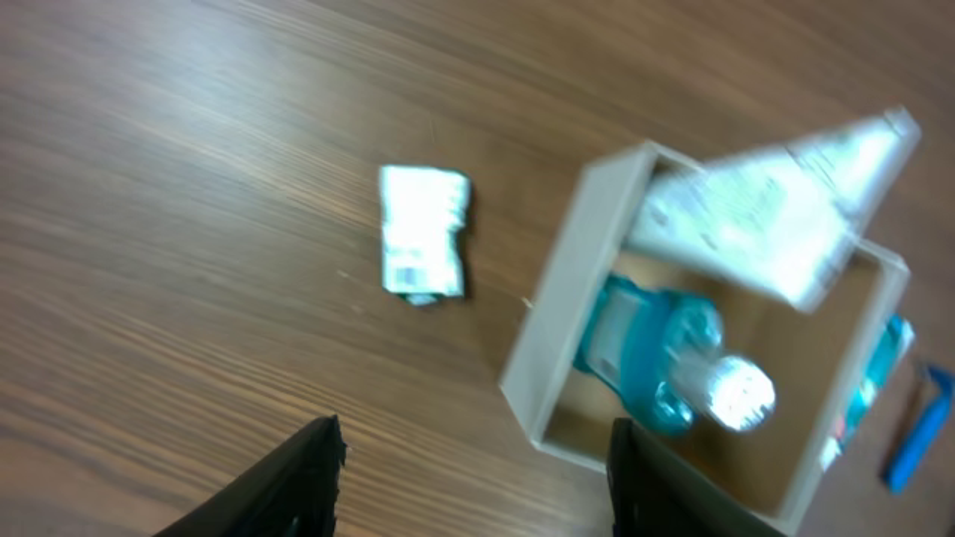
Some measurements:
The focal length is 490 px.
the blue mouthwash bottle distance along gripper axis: 13.4 centimeters
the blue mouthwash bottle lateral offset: right: 8.9 centimeters
